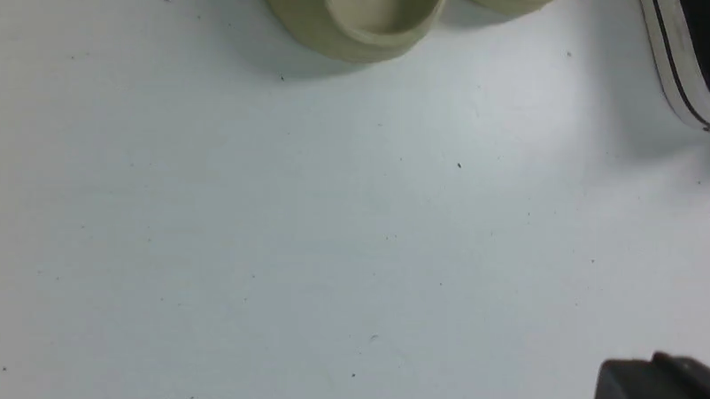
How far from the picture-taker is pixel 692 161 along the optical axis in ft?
1.586

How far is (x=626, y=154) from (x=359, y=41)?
7.58 inches

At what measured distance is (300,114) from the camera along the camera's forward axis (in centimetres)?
36.1

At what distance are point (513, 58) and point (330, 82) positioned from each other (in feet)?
0.367

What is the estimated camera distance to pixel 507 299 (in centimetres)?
40.0

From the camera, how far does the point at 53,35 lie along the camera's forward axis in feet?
1.026

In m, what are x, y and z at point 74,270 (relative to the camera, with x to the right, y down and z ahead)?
(-0.107, 0.027, 0.303)

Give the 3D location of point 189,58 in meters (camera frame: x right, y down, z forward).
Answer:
(-0.070, -0.060, 0.339)

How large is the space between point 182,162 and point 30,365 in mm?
99

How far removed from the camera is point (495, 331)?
394mm

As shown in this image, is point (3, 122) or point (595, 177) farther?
point (595, 177)

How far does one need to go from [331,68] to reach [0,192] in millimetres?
155

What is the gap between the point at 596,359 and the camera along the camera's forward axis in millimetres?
423

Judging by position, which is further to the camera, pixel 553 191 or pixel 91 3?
pixel 553 191

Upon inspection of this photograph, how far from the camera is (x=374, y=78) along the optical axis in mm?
383

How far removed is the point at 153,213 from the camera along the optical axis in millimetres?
321

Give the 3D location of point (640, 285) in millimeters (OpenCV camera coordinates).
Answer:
(158, 48, 446)

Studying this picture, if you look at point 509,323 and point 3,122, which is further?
point 509,323

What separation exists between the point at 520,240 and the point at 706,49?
15.6 cm

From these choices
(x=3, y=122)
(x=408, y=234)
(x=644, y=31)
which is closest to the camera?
(x=3, y=122)

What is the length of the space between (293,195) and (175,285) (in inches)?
2.62

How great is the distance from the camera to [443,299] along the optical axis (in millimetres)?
382

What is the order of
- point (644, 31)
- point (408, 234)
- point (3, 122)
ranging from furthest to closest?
1. point (644, 31)
2. point (408, 234)
3. point (3, 122)
